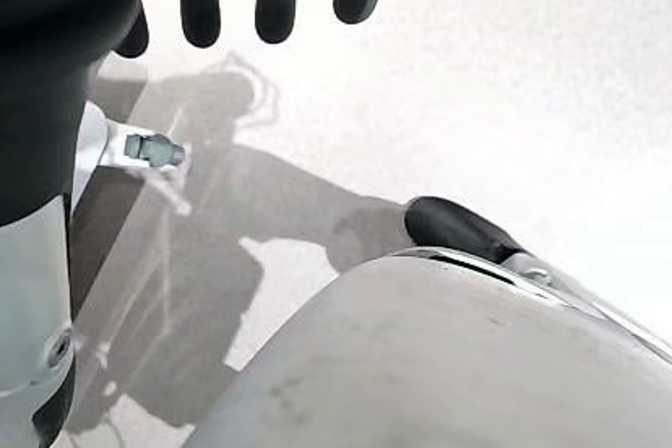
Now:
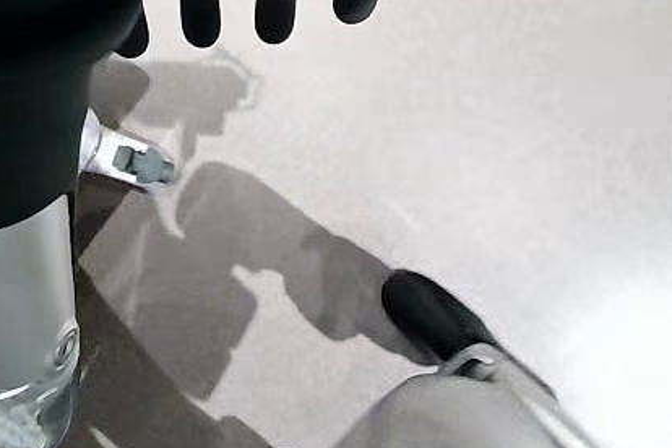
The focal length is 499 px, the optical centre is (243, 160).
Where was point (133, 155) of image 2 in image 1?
[143, 142]
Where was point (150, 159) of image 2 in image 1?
[159, 145]
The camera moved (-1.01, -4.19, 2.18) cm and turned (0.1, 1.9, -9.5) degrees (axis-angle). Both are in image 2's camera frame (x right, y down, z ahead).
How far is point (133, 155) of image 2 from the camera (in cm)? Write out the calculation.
In image 1: (143, 142)
Lens distortion: small
Corrected for the turn = (143, 142) rotated by (-0.1, -1.9, 9.5) degrees = (130, 125)
Shift in y = 125 − 155 = -30 px
Pixels from centre = 125 − 160 = -35 px
Depth = (focal length × move down − pixels from centre × move ahead) ÷ shift = (499 × (-4.19) − (-35) × 2.18) ÷ (-30) = (-2090.81 − (-76.3)) ÷ (-30) = -2014.51 ÷ (-30) = 67.2 cm
